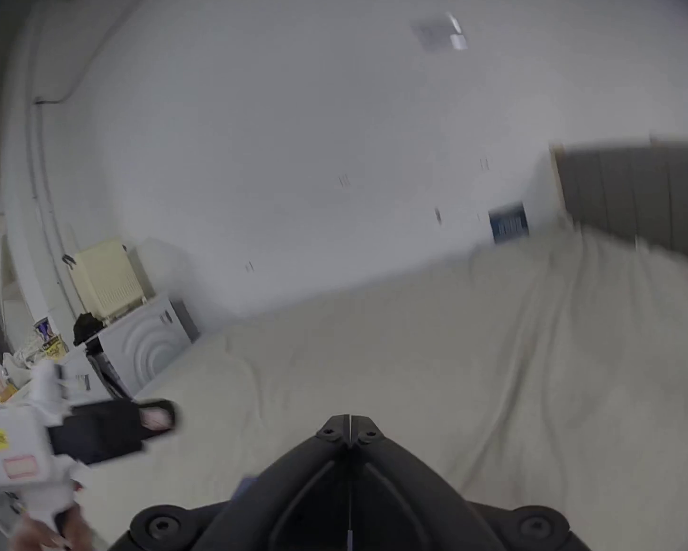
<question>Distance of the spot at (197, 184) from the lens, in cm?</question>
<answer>131.6</answer>
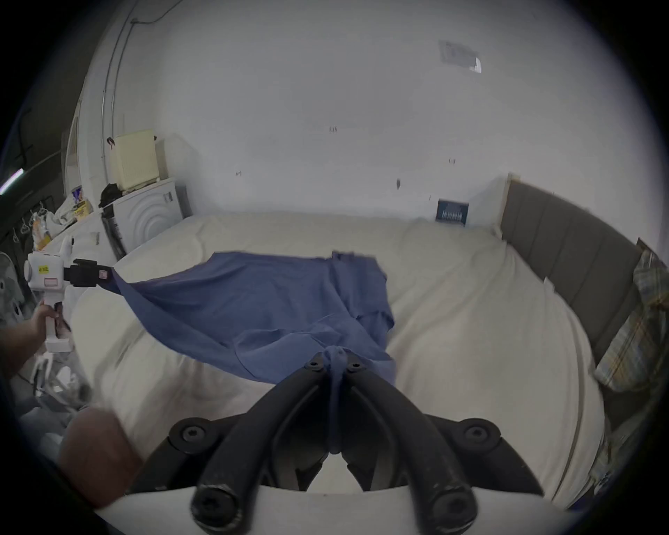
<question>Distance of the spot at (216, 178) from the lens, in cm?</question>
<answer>116.8</answer>
